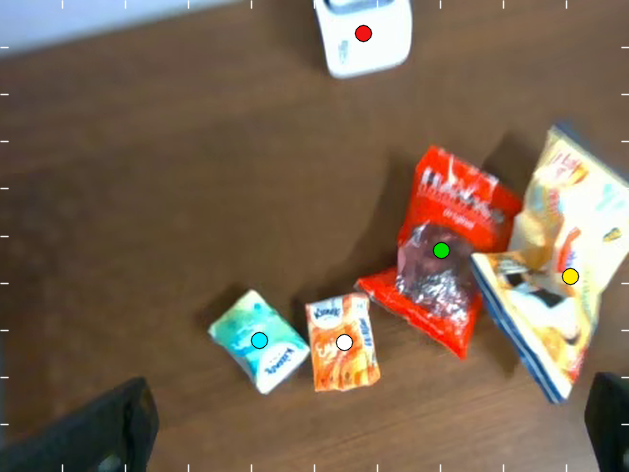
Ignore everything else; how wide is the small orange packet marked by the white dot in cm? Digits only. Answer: 5.4
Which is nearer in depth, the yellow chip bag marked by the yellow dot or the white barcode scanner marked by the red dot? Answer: yellow chip bag
